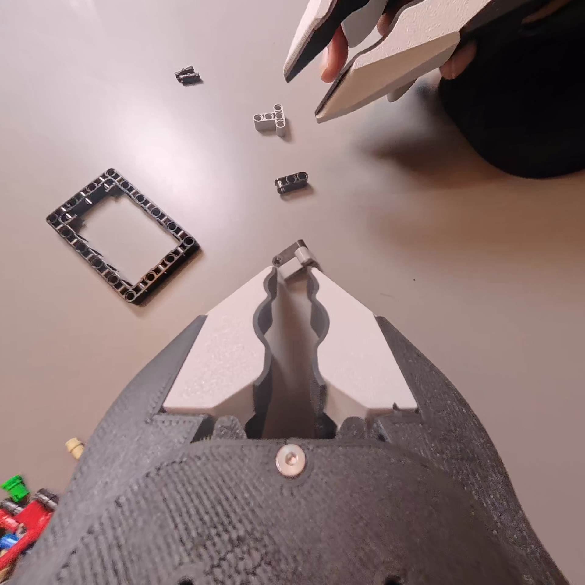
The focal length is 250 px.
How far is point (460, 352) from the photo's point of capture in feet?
0.48

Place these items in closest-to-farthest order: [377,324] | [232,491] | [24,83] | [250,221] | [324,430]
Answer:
[232,491], [377,324], [324,430], [250,221], [24,83]

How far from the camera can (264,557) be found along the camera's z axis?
0.127 feet

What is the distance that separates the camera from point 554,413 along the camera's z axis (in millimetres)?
137

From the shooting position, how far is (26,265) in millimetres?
162

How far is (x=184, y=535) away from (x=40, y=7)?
16.42 inches

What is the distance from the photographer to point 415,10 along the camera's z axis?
0.10 meters

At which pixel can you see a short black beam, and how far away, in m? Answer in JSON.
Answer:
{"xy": [291, 182], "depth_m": 0.174}

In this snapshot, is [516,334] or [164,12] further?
[164,12]

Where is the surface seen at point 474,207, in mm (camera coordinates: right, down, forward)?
(127, -59, 171)

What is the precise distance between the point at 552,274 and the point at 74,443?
0.983ft

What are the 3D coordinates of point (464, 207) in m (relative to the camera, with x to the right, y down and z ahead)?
(0.120, -0.059, 0.171)

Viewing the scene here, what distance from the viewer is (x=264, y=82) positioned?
0.20 metres

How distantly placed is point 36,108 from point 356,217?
0.27 metres

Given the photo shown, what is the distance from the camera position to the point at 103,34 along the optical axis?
0.22 metres

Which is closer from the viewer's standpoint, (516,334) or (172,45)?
(516,334)

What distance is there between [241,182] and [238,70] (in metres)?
0.11

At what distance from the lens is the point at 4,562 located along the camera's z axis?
11.3cm
